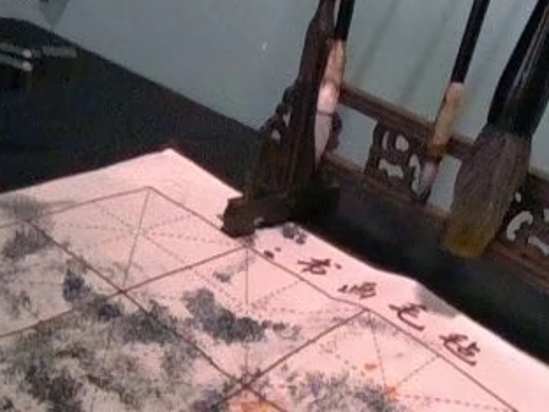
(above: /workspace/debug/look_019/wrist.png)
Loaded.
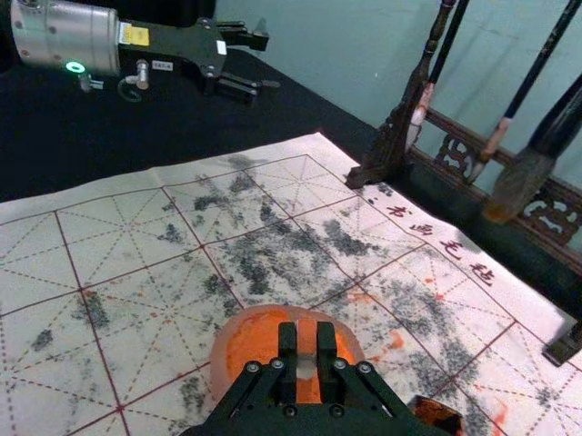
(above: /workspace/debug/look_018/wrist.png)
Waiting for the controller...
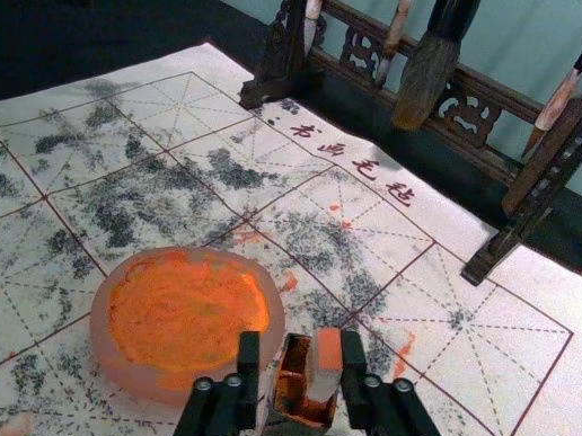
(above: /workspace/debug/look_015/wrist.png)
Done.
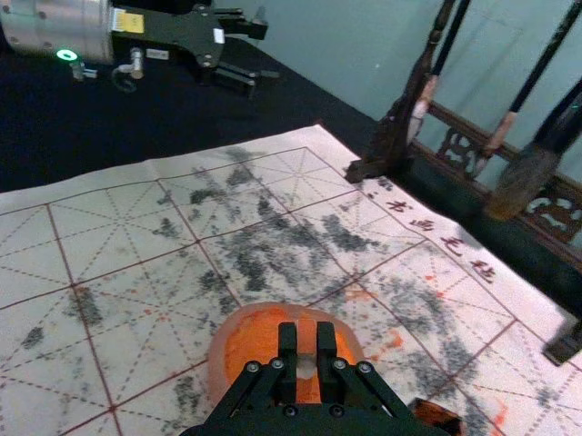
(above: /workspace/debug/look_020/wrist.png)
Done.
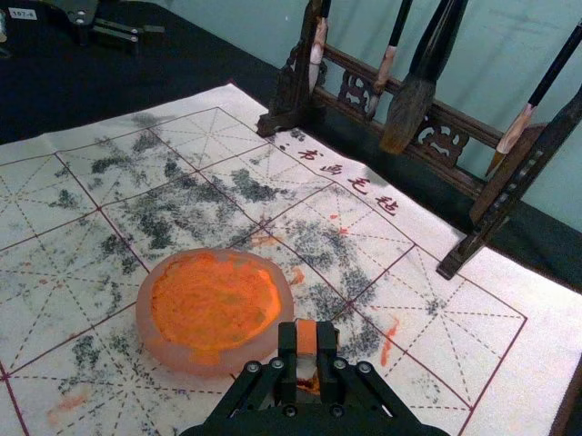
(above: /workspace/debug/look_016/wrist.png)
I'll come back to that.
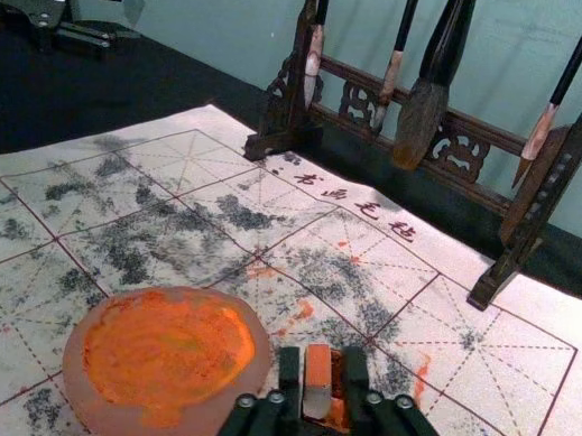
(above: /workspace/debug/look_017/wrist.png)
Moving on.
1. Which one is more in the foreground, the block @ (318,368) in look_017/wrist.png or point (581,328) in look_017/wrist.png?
the block @ (318,368) in look_017/wrist.png
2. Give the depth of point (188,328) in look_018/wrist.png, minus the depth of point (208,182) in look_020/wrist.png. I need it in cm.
-12.2 centimeters
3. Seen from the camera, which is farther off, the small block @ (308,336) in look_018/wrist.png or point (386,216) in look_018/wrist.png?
point (386,216) in look_018/wrist.png
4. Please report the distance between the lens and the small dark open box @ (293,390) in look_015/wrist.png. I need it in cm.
about 19.8 centimeters
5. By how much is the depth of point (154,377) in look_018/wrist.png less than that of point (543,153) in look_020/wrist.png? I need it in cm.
3.6 centimeters
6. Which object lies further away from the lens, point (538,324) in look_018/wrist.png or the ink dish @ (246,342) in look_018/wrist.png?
point (538,324) in look_018/wrist.png
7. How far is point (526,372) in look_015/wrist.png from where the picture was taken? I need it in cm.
about 26.1 centimeters
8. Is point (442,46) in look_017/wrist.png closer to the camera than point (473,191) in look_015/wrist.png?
yes
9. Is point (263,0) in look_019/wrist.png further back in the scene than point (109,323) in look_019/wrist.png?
yes
